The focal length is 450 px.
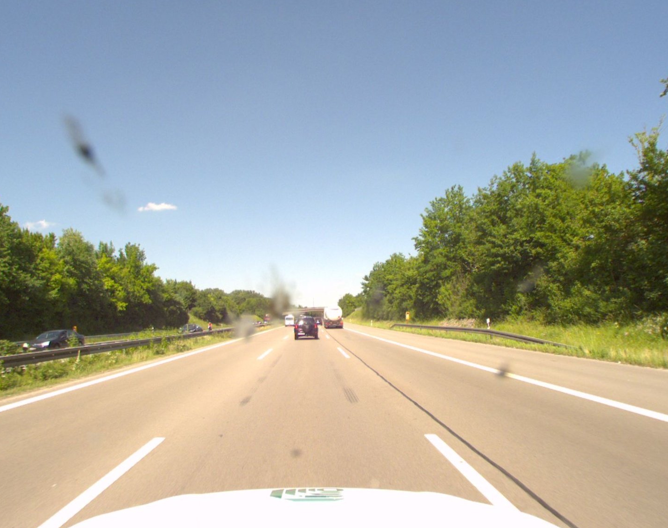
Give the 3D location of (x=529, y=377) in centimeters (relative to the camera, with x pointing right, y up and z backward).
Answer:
(468, -276, -1107)

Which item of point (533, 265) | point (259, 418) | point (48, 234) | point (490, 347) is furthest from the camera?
point (48, 234)

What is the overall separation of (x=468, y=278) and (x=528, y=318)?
18124mm

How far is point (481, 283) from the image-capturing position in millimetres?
38507

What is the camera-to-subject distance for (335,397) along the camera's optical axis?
852 cm

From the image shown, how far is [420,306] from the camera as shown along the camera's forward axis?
60546mm

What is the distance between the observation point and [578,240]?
26.4 m

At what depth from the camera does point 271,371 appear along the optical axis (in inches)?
508

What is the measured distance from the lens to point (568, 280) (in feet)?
85.3

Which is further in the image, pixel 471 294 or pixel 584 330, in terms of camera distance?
pixel 471 294

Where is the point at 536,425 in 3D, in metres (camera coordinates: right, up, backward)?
(2.75, -2.20, -6.18)

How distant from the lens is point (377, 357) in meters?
17.3

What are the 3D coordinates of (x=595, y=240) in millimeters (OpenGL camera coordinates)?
(13630, 1058, -25184)

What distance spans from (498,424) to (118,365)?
14024 mm

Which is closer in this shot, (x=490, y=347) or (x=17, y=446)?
(x=17, y=446)

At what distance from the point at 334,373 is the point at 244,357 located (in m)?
6.70

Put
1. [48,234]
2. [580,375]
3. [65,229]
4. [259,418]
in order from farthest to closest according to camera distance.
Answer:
[65,229]
[48,234]
[580,375]
[259,418]

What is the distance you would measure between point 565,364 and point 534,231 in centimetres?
1782

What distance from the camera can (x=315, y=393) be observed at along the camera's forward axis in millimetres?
9019

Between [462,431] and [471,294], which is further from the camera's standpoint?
[471,294]

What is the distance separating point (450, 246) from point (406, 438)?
49.6m

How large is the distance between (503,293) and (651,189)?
561 inches

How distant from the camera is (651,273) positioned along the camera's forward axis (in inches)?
790
